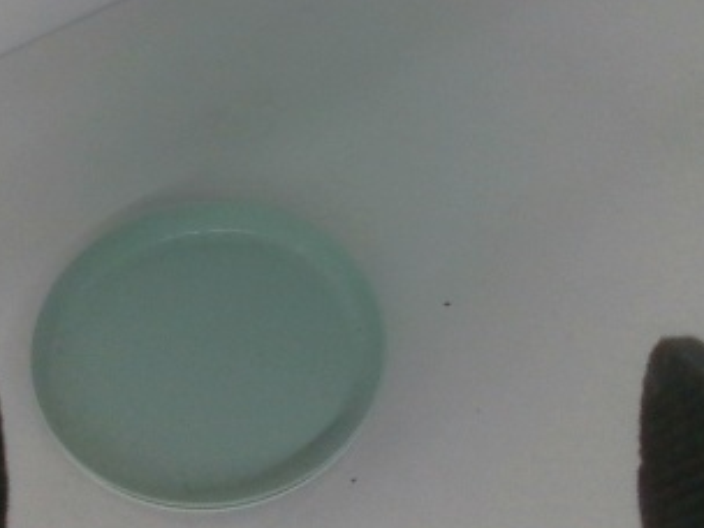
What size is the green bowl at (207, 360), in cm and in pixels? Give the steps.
Physical size ≈ 18.9 cm
Opposite edges: (33, 355), (383, 355)
Size in the image = 383 - 33 = 350 px
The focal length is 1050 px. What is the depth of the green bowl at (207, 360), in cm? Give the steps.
Depth = focal length · physical size / size in the image = 1050 · 18.9 / 350 = 56.7 cm
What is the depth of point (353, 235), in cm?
63.6
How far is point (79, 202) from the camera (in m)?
0.65
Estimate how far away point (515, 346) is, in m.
0.58
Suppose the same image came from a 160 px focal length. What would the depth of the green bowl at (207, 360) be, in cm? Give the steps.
Depth = focal length · physical size / size in the image = 160 · 18.9 / 350 = 8.6 cm
